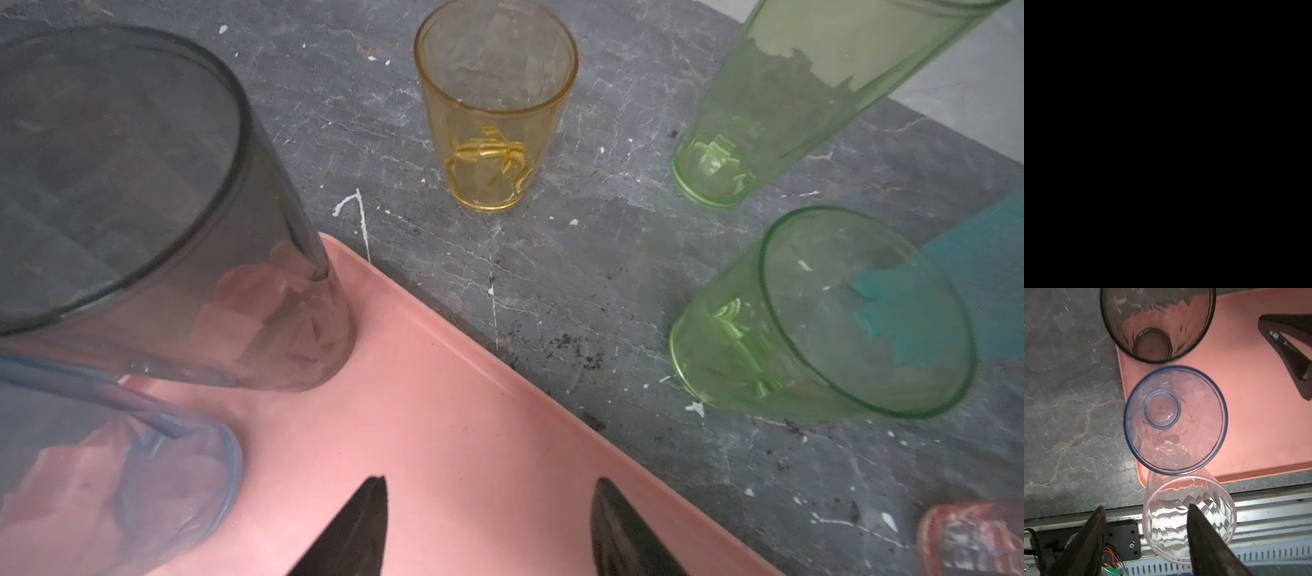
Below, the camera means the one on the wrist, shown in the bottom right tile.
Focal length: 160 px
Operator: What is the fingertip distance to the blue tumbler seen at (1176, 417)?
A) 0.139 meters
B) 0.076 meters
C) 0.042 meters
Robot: B) 0.076 meters
